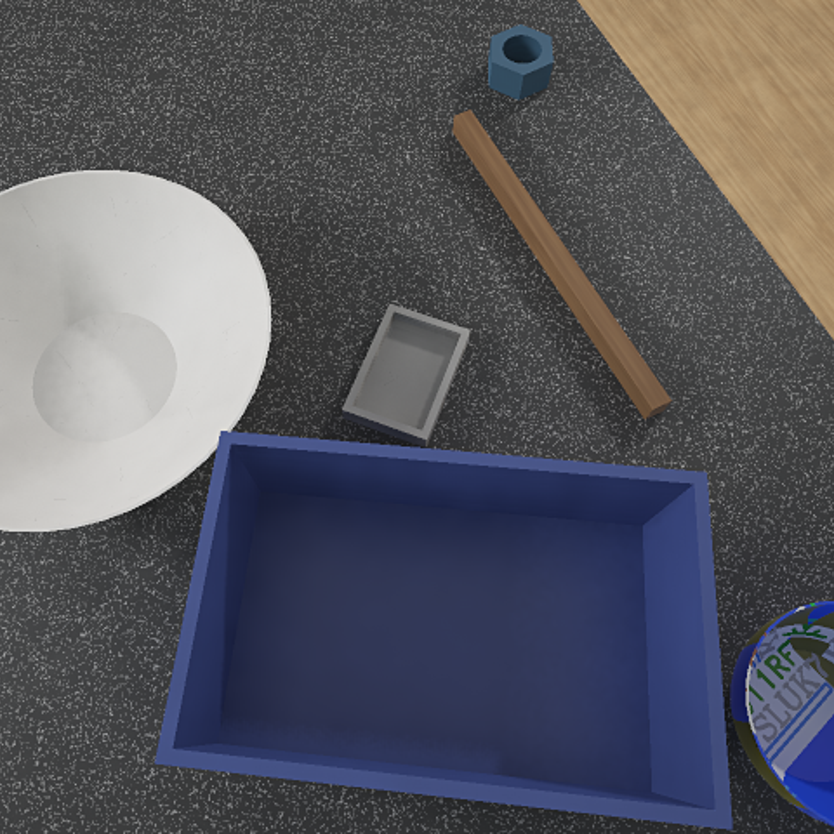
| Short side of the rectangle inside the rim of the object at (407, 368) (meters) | 0.039 |
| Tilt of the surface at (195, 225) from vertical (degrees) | 45 |
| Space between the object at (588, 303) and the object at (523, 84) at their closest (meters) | 0.035 |
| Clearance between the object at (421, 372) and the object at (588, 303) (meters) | 0.061 |
